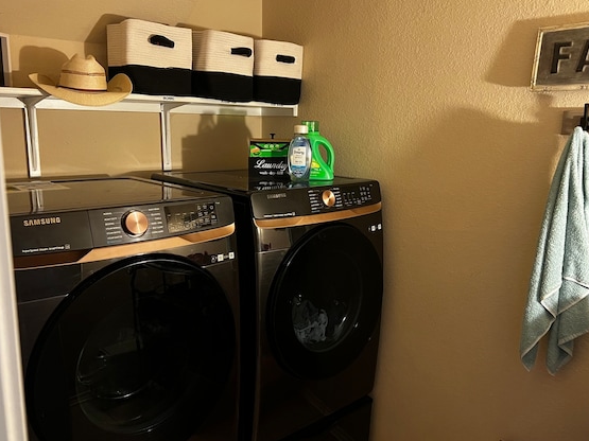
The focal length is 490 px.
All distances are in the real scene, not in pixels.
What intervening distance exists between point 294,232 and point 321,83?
0.81 m

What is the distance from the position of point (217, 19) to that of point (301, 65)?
1.38 feet

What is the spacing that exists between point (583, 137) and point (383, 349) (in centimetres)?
108

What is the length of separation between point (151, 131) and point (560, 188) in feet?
4.90

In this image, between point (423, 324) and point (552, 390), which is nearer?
point (552, 390)

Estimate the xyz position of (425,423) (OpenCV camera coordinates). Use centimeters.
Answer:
(49, 76, 187)

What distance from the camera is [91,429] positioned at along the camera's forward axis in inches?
48.5

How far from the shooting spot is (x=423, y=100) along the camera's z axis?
1.72 meters

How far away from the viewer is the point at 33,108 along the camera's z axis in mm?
1678

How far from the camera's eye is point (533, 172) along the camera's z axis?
4.88 ft

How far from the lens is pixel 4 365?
22.2 inches

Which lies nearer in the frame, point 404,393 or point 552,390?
point 552,390

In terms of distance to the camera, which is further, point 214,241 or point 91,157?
point 91,157

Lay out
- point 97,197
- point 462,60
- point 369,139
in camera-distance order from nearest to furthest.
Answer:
point 97,197 < point 462,60 < point 369,139

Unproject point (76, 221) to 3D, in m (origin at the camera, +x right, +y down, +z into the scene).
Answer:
(-0.50, 0.00, 1.12)

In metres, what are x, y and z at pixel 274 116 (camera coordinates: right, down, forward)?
(-0.09, -0.49, 2.30)

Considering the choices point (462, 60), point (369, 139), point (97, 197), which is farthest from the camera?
point (369, 139)

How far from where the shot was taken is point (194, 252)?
133 centimetres

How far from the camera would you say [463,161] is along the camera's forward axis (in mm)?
1644

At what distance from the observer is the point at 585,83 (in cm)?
134

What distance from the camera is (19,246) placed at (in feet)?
3.43

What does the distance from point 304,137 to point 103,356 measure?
1.01 meters

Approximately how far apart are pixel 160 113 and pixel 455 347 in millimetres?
1448
